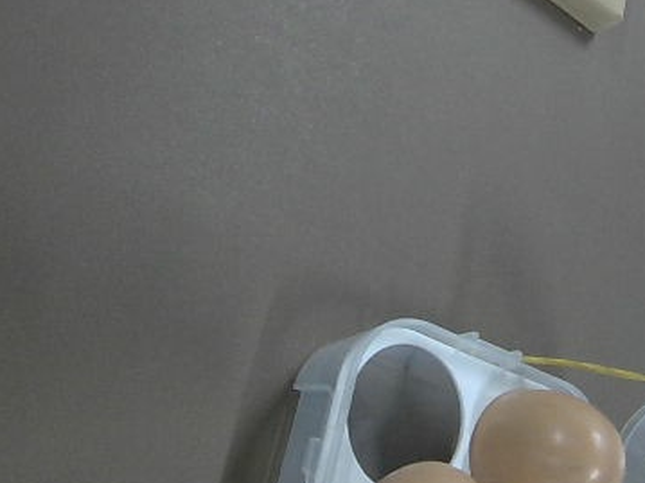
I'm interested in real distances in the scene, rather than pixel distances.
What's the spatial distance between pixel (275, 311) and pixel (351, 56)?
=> 10.2 centimeters.
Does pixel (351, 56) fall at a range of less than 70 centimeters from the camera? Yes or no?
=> Yes.
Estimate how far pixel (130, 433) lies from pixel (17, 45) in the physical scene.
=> 11.7 centimeters.
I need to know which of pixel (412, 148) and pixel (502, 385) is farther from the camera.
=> Pixel (412, 148).
